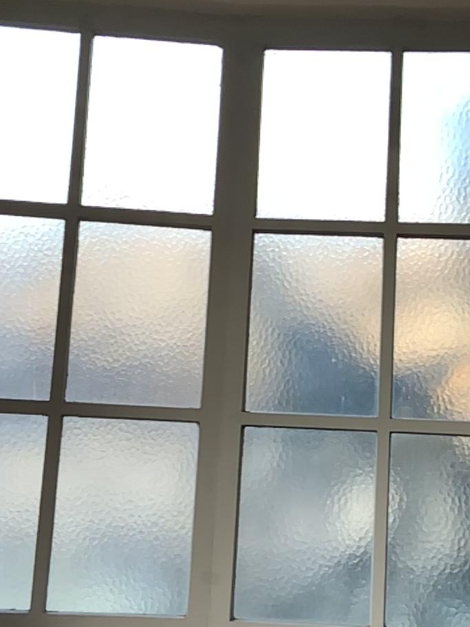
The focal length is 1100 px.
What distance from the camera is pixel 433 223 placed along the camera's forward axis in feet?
12.6

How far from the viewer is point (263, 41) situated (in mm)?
4010

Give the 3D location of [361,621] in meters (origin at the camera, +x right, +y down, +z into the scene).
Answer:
(0.42, 1.02, 3.64)

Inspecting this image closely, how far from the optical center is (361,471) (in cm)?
374

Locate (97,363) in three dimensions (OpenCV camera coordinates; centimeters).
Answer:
(-48, 17, 386)

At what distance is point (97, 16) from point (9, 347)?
1.23m

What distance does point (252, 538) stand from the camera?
3.75 m

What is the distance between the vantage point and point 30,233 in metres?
3.94

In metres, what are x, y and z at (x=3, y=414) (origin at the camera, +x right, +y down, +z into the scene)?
(-0.78, 0.35, 3.82)

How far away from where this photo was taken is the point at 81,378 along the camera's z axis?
12.6ft

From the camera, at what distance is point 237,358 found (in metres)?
3.86

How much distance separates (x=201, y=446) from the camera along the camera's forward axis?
3816mm

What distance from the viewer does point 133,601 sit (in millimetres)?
3710
